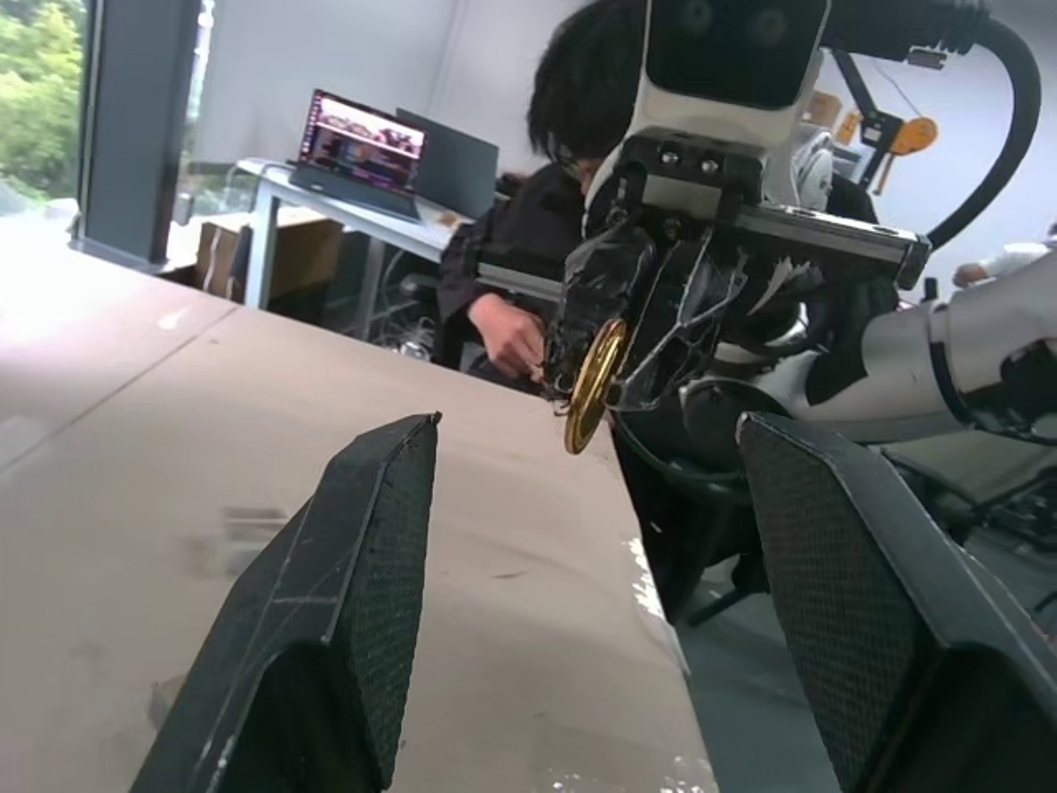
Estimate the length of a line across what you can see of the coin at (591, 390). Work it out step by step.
True span ~ 2.8 cm
Endpoints: (570, 453), (617, 317)
Span in the image = sqrt((617 - 570)**2 + (453 - 317)**2) = 144 px
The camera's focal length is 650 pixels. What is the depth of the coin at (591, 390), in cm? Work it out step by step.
Distance = focal length * true span / span in the image = 650 * 2.8 / 144 = 12.6 cm
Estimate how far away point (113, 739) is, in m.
0.237
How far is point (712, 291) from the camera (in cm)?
14.8
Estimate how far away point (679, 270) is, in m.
0.140
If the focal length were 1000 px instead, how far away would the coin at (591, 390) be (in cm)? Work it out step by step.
Distance = focal length * true span / span in the image = 1000 * 2.8 / 144 = 19.4 cm
